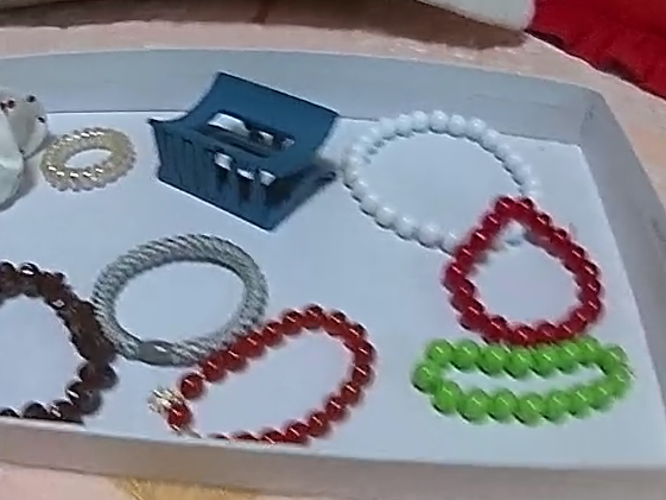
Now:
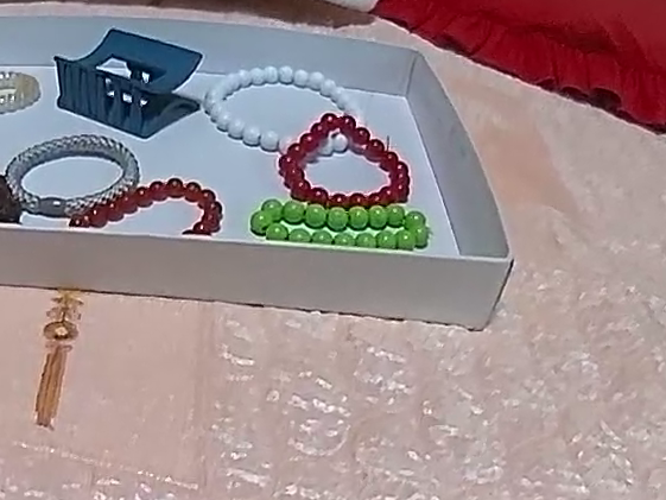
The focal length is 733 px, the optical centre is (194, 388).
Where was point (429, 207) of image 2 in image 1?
[627, 336]
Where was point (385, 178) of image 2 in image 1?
[574, 291]
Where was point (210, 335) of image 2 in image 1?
out of view
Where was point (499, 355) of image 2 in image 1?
out of view
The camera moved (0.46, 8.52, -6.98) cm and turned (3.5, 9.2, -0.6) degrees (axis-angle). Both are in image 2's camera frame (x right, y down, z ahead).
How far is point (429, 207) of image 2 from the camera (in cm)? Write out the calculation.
In image 1: (627, 336)
Lens distortion: too large to triangulate
Estimated depth: about 32.7 cm
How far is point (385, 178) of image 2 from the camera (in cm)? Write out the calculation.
In image 1: (574, 291)
Lens distortion: too large to triangulate
Estimated depth: about 33.8 cm
